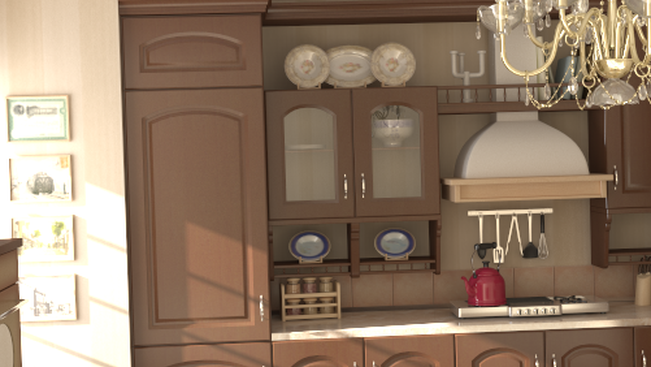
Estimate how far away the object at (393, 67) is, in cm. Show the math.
Edge pixels: (370, 64), (415, 64)
Physical size ≈ 21.3 cm
Size in the image = 415 − 370 = 45 px
Focal length ≈ 1150 px
Depth = focal length × physical size / size in the image = 1150 × 21.3 / 45 = 544.3 cm
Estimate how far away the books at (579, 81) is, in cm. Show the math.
Edge pixels: (579, 56), (579, 101)
Physical size ≈ 21.8 cm
Size in the image = 101 − 56 = 45 px
Depth = focal length × physical size / size in the image = 1150 × 21.8 / 45 = 557.1 cm
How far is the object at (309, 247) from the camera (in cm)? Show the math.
Edge pixels: (288, 246), (330, 246)
Physical size ≈ 19.7 cm
Size in the image = 330 − 288 = 42 px
Depth = focal length × physical size / size in the image = 1150 × 19.7 / 42 = 539.4 cm
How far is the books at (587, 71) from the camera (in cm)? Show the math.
Edge pixels: (589, 44), (588, 105)
Physical size ≈ 29.5 cm
Size in the image = √((589 − 588)² + (105 − 44)²) = 61 px
Depth = focal length × physical size / size in the image = 1150 × 29.5 / 61 = 556.1 cm
